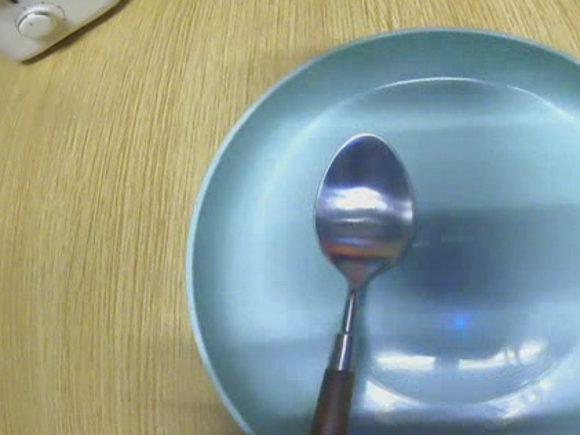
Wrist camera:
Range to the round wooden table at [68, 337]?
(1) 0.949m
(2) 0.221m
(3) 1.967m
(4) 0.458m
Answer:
2
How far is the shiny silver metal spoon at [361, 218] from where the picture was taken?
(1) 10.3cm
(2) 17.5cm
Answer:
2
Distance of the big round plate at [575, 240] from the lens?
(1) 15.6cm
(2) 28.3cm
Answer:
1
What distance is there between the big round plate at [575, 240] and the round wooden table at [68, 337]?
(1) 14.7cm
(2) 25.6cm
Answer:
2
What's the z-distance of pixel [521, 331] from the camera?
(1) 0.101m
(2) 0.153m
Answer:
2
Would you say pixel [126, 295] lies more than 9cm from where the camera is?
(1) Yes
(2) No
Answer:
1
